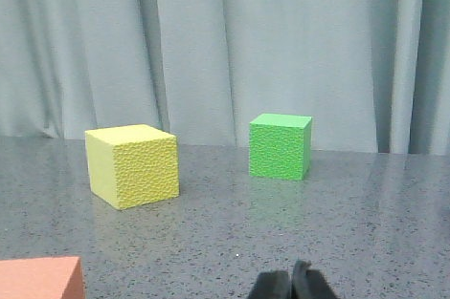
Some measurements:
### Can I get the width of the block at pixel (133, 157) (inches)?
3.3 inches

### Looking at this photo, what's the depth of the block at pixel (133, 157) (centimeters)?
41.0 centimeters

